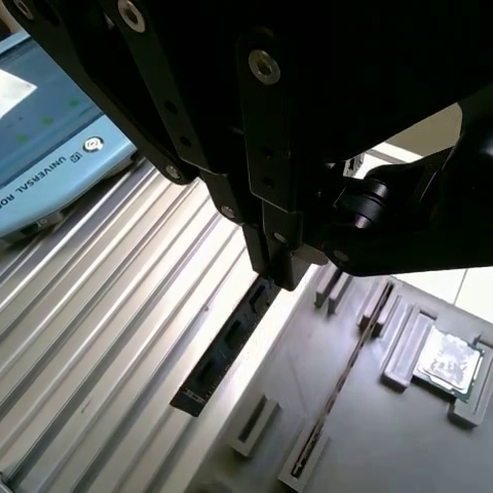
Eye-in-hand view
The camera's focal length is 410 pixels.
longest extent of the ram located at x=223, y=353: 54 mm
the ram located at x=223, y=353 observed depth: 142 mm
